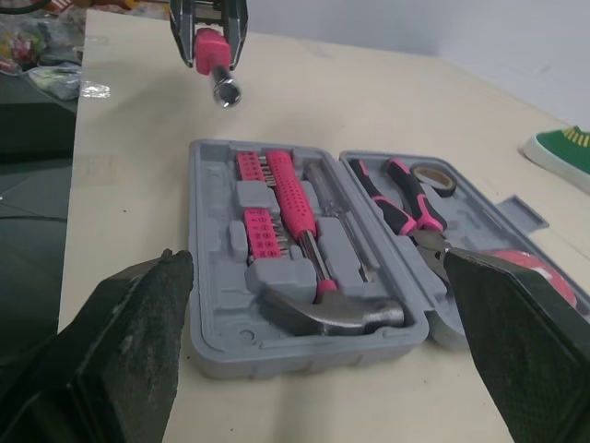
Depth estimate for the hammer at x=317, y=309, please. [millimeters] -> 186
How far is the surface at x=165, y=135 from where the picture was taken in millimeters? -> 328
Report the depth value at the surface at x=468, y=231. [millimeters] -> 284
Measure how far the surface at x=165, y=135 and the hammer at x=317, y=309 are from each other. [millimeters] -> 228
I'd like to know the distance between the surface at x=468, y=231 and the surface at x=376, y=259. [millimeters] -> 102
